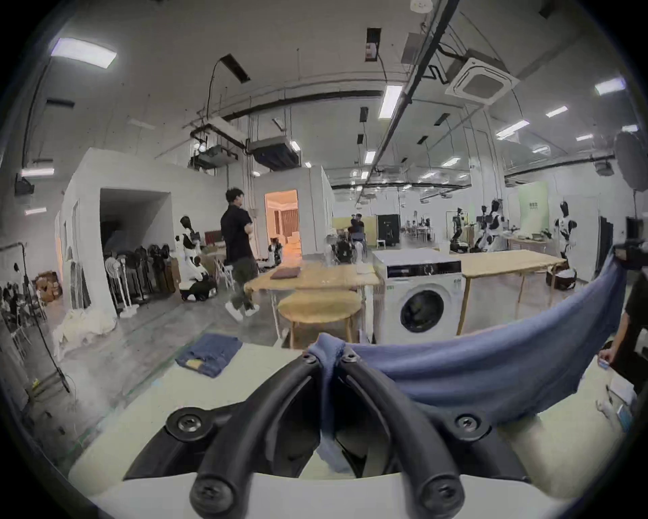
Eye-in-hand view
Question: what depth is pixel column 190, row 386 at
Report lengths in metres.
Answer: Approximately 0.506 metres

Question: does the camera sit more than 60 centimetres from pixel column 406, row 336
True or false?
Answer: True

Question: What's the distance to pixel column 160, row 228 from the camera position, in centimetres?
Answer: Approximately 355.9 centimetres

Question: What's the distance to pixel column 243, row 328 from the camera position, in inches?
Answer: Approximately 82.0 inches

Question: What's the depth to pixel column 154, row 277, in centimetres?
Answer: Approximately 325.4 centimetres

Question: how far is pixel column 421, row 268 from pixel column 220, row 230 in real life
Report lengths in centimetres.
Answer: Approximately 530.3 centimetres

